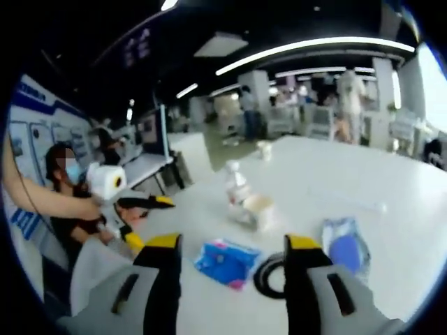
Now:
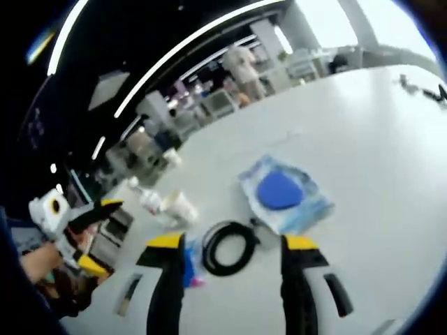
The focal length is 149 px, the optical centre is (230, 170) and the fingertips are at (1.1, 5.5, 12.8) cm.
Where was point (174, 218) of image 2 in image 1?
[250, 218]
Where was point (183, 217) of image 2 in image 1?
[258, 223]
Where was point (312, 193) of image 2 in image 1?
[364, 274]
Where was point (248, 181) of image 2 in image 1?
[329, 229]
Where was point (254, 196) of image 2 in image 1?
[327, 246]
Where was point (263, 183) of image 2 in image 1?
[339, 240]
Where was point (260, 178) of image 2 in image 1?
[339, 233]
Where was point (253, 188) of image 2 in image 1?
[330, 239]
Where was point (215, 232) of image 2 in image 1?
[280, 257]
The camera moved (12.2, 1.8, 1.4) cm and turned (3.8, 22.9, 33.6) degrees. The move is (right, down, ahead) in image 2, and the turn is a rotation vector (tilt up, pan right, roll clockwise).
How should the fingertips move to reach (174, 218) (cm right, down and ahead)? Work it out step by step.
Same point in image 1: (250, 218)
Lens distortion: too large to triangulate
Depth ≈ 33.6 cm
Right of the camera ≈ -13.6 cm
Down from the camera ≈ 11.8 cm
Offset = (right, down, depth) - fingertips = (-13.6, 11.8, 33.6) - (1.1, 5.5, 12.8) = (-14.7, 6.3, 20.8) cm
Between the fingers? no
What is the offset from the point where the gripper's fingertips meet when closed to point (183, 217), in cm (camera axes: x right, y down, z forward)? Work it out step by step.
Same point in image 1: (258, 223)
Lens distortion: too large to triangulate
Depth ≈ 33.8 cm
Right of the camera ≈ -11.5 cm
Down from the camera ≈ 11.5 cm
Offset = (right, down, depth) - fingertips = (-11.5, 11.5, 33.8) - (1.1, 5.5, 12.8) = (-12.6, 6.0, 21.0) cm
Between the fingers? no
